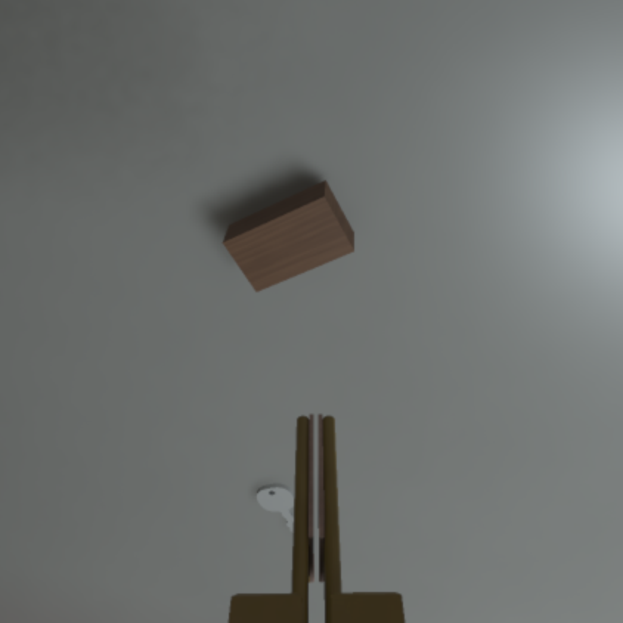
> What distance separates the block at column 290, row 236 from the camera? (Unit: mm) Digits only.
239
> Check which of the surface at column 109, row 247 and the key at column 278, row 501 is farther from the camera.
key at column 278, row 501
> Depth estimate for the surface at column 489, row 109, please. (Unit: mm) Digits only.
219
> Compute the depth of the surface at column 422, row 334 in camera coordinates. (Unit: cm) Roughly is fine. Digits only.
28
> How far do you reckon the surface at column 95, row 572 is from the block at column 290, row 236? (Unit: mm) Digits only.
327
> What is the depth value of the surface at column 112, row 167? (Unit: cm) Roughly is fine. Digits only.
24
